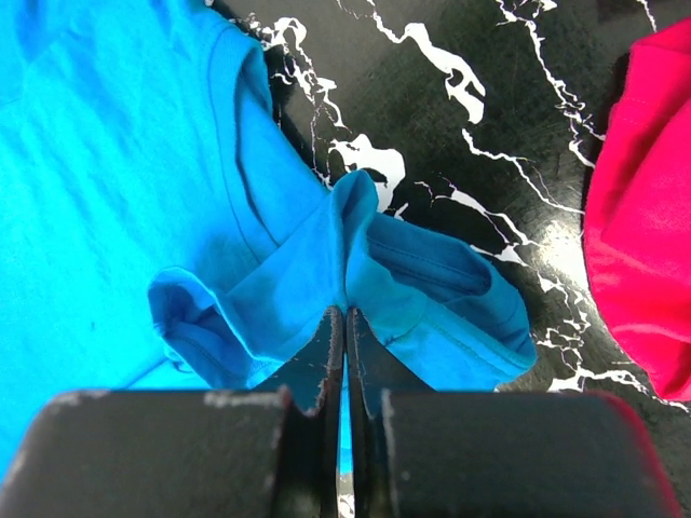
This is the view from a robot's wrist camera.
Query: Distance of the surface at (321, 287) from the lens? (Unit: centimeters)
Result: Estimated at 17cm.
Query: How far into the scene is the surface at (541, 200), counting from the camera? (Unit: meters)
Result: Somewhere near 0.18m.
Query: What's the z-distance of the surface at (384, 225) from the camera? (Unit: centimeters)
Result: 19cm or so.
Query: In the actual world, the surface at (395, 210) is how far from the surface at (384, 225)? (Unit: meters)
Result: approx 0.02m
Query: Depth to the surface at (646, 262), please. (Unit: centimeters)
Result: 14cm.
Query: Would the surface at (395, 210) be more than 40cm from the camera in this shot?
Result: Nope.
